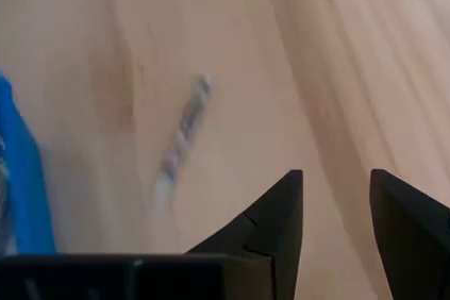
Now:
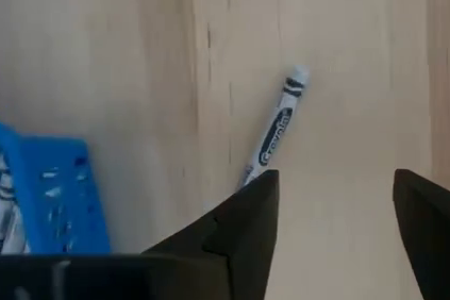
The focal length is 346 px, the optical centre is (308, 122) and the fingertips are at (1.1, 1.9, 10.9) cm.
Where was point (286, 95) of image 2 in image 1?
[199, 91]
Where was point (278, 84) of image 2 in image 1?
[193, 83]
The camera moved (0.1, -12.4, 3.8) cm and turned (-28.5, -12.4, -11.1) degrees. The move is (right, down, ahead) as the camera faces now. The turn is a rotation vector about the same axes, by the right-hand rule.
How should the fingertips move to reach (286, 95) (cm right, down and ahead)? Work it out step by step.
In image 1: (199, 91)
Lens distortion: small
Without the rotation = (199, 91) rotated by (28.5, 12.4, 11.1) degrees = (292, -119)
Disparity in y = -119 - 95 = -214 px
Pixels from centre = -119 - 122 = -241 px
Depth = (focal length * move down - pixels from centre * move ahead) / disparity = (346 * (-12.4) - (-241) * 3.8) / (-214) = (-4290.4 - (-915.8)) / (-214) = -3374.6 / (-214) = 15.8 cm
Right of the camera = (x - centre x) * depth / focal length = (286 - 308) * 15.8 / 346 = -1.0 cm
Down from the camera = (y - centre y) * depth / focal length = (95 - 122) * 15.8 / 346 = -1.2 cm
Offset = (right, down, depth) - fingertips = (-1.0, -1.2, 15.8) - (1.1, 1.9, 10.9) = (-2.1, -3.1, 4.9) cm
Would the fingertips close on that exact spot? no
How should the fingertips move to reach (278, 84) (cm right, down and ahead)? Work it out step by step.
In image 1: (193, 83)
Lens distortion: small
Without the rotation = (193, 83) rotated by (28.5, 12.4, 11.1) degrees = (287, -131)
Disparity in y = -131 - 84 = -215 px
Pixels from centre = -131 - 122 = -253 px
Depth = (focal length * move down - pixels from centre * move ahead) / disparity = (346 * (-12.4) - (-253) * 3.8) / (-215) = (-4290.4 - (-961.4)) / (-215) = -3329 / (-215) = 15.5 cm
Right of the camera = (x - centre x) * depth / focal length = (278 - 308) * 15.5 / 346 = -1.3 cm
Down from the camera = (y - centre y) * depth / focal length = (84 - 122) * 15.5 / 346 = -1.7 cm
Offset = (right, down, depth) - fingertips = (-1.3, -1.7, 15.5) - (1.1, 1.9, 10.9) = (-2.4, -3.6, 4.6) cm
Would the fingertips close on that exact spot? no
